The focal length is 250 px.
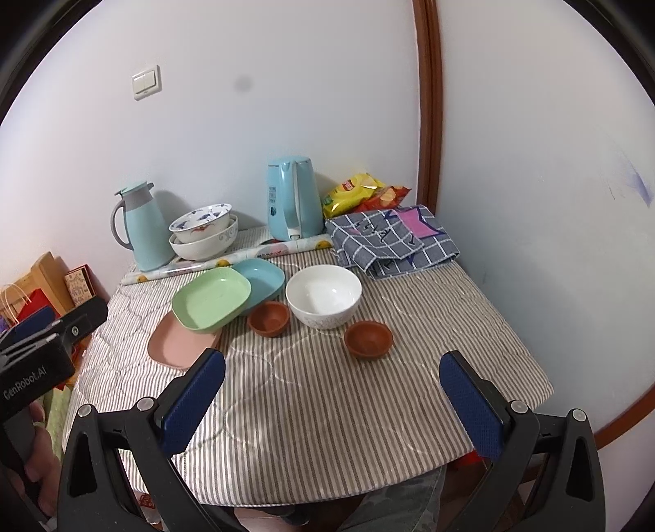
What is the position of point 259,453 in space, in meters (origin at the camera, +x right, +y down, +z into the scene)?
(-0.092, 0.219, 0.252)

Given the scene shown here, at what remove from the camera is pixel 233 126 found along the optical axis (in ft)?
1.81

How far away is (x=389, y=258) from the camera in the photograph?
1.623 ft

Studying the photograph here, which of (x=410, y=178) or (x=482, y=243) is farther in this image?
(x=410, y=178)

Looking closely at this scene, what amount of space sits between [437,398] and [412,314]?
0.17 metres

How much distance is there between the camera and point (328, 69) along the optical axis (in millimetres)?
510

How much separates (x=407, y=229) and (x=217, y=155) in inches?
21.45

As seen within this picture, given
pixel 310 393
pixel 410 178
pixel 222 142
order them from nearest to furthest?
pixel 310 393 < pixel 222 142 < pixel 410 178

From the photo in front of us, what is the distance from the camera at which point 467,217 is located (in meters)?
0.62

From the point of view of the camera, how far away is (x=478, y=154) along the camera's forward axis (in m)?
0.50

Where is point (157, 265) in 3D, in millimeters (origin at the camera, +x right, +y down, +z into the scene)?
(-486, -38, 579)

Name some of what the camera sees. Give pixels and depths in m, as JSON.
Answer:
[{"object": "table", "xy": [409, 409], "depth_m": 0.294}]

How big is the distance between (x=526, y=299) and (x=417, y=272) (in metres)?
0.28

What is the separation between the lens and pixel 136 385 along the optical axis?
1.021 ft

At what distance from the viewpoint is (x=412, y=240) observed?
548 millimetres

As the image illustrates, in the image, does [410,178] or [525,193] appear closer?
[525,193]

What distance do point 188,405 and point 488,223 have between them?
0.68 meters

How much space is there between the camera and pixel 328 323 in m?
0.37
